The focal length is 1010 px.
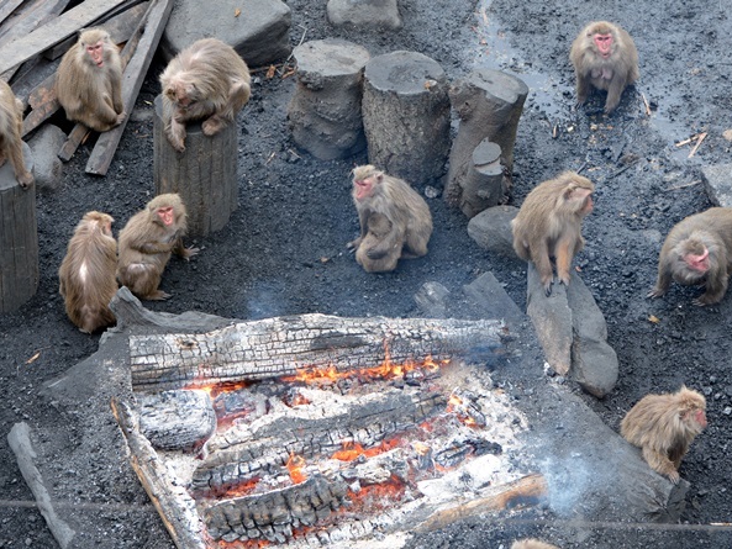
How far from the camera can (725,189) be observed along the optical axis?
9.77 m

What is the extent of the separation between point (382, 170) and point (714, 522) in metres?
4.53

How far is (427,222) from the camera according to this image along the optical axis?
9496mm

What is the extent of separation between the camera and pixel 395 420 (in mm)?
7103

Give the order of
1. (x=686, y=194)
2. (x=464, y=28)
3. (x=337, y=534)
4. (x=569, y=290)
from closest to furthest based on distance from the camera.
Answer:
(x=337, y=534) → (x=569, y=290) → (x=686, y=194) → (x=464, y=28)

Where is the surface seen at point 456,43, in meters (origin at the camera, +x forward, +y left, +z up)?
(12.17, -1.09, 2.79)

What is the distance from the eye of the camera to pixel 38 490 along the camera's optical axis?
6790mm

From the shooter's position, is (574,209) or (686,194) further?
(686,194)

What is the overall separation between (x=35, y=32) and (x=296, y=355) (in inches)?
219

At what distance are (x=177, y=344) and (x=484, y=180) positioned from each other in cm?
357

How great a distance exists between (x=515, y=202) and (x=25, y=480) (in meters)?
5.44

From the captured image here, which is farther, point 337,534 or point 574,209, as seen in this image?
point 574,209

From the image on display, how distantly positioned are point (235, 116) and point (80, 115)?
2.00m

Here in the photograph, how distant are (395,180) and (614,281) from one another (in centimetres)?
224

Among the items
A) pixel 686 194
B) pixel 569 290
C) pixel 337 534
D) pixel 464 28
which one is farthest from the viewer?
pixel 464 28

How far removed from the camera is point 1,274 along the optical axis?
28.6 feet

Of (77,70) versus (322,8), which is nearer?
(77,70)

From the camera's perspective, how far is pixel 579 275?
9192 mm

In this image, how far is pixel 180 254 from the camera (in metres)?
9.59

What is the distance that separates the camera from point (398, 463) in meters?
6.79

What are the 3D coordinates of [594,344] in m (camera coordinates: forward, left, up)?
(7.97, -1.80, -0.56)

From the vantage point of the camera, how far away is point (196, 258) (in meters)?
9.68

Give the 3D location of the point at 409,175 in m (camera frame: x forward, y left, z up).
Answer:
(10.25, -0.44, 1.01)
